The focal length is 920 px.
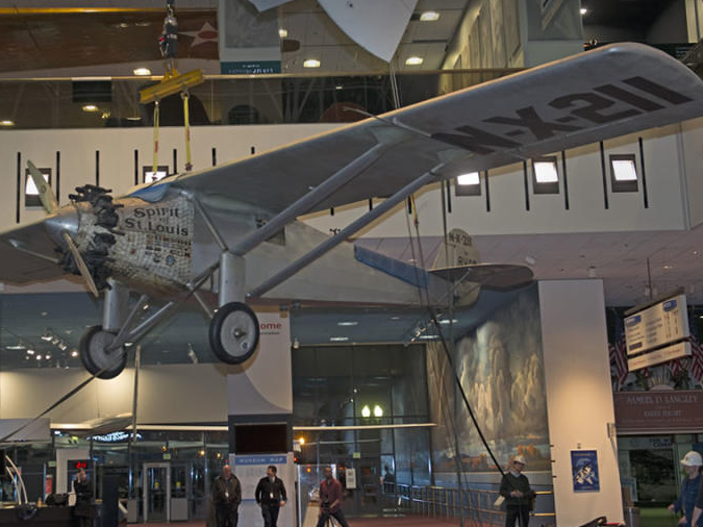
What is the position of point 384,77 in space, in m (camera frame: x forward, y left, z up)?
(14.16, -0.51, 2.84)

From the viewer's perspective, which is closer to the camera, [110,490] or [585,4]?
[110,490]

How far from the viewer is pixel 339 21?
792cm

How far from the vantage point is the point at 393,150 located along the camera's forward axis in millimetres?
7795

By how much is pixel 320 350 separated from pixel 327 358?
0.32 metres

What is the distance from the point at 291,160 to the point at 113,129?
7.65m

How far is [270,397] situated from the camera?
16.3 m

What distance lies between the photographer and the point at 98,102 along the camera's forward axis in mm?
14569

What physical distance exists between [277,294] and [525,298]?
1038 cm

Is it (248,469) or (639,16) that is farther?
(639,16)

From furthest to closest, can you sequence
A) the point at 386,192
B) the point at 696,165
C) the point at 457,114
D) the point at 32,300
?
the point at 32,300 → the point at 696,165 → the point at 386,192 → the point at 457,114

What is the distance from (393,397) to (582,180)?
1140 centimetres

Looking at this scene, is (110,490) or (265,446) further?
(265,446)

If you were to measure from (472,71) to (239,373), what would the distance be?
650 centimetres

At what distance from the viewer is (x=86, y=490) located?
15416 mm

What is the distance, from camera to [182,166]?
574 inches

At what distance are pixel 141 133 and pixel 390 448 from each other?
13415mm

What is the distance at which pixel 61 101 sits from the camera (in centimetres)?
1456

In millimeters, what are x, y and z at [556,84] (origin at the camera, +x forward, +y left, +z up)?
(6702, -1468, 1280)

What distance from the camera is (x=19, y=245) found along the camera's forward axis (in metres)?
8.28

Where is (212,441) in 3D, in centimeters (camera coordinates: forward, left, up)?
(2547, 385, -494)

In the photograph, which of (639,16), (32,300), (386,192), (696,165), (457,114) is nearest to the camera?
(457,114)

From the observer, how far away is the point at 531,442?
18.1m
